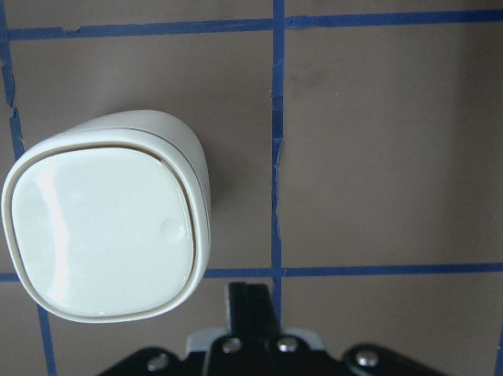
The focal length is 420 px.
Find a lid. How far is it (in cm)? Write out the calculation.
Location: (102, 216)
Endpoints: (15, 242), (190, 222)
Size in pixels = √((190 − 15)² + (242 − 222)²) = 176 px
Physical size ≈ 11.4 cm
Distance = focal length × physical size ÷ size in pixels = 420 × 11.4 ÷ 176 = 27.2 cm
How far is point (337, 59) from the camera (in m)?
0.375
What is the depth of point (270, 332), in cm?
12.2
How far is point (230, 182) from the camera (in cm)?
40.6
